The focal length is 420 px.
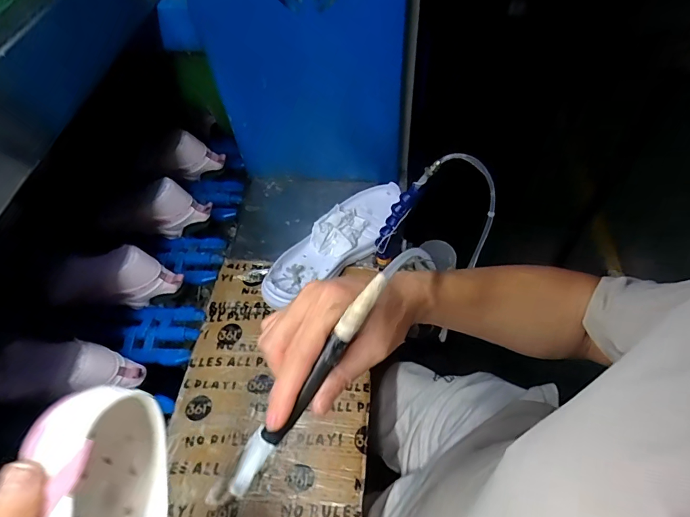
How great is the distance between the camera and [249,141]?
29.72 inches

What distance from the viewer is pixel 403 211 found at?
0.60 meters

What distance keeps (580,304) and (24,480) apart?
1.348 ft

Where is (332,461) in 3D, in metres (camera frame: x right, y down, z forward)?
(-0.015, 0.245, 0.511)

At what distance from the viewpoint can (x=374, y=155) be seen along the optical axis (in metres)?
0.78

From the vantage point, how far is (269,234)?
28.79 inches

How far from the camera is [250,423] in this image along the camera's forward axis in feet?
1.79

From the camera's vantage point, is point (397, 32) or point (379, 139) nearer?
point (397, 32)

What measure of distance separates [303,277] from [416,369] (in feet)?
0.82

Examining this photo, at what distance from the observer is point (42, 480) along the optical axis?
24.2 centimetres

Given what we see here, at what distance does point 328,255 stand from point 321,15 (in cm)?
33.5

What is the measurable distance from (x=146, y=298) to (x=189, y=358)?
0.14m

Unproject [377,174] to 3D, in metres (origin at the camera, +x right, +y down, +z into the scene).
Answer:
(0.063, -0.160, 0.805)

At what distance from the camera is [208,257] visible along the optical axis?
2.435 feet

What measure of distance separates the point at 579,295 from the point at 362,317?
220mm

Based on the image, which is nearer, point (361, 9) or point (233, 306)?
point (361, 9)

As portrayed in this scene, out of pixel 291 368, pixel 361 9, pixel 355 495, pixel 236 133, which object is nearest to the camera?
pixel 291 368

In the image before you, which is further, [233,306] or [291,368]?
[233,306]

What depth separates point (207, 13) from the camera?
572 millimetres

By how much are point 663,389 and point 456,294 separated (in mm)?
175

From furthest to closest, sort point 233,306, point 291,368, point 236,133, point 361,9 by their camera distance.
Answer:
point 236,133, point 233,306, point 361,9, point 291,368

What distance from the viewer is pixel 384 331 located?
0.984 ft

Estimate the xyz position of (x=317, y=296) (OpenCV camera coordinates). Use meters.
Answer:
(-0.019, 0.026, 0.292)
